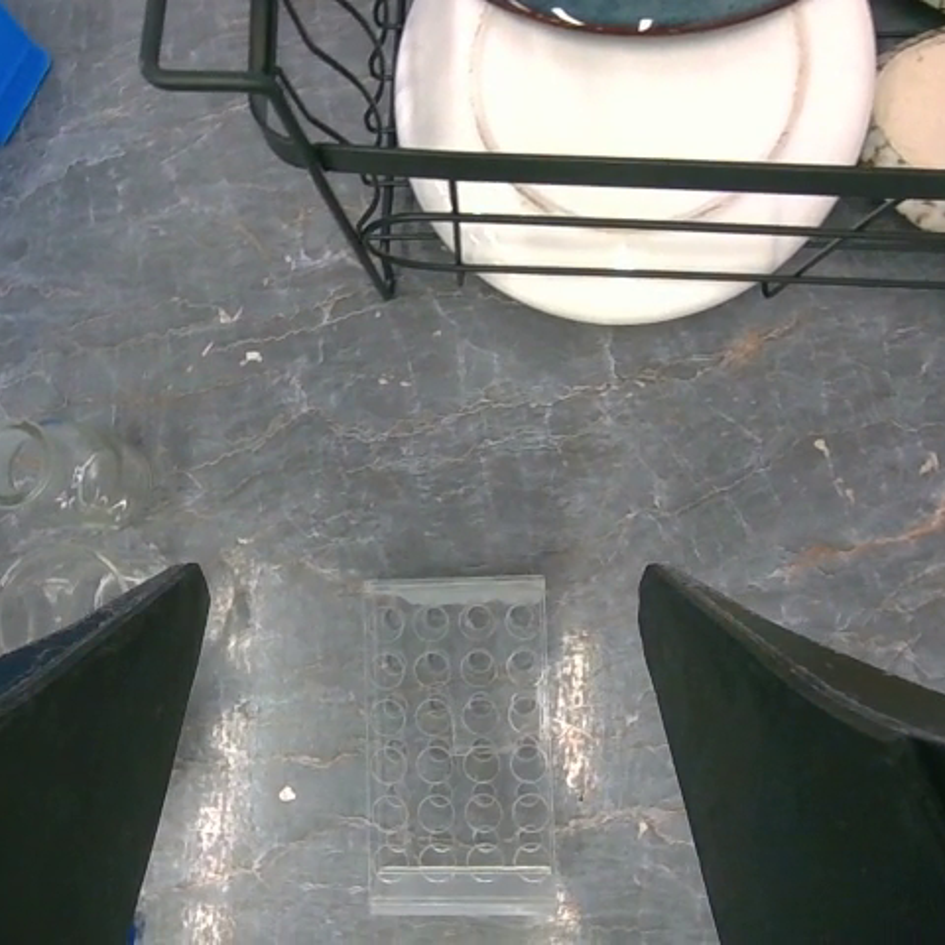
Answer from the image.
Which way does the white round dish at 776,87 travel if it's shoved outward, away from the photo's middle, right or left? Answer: right
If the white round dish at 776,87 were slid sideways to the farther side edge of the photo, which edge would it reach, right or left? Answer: left
